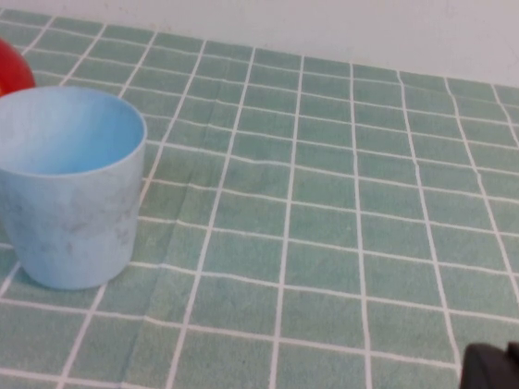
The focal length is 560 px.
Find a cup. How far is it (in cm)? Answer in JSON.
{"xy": [67, 185], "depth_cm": 24.2}
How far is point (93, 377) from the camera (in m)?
0.259
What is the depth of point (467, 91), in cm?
54.7
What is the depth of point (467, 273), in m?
0.356
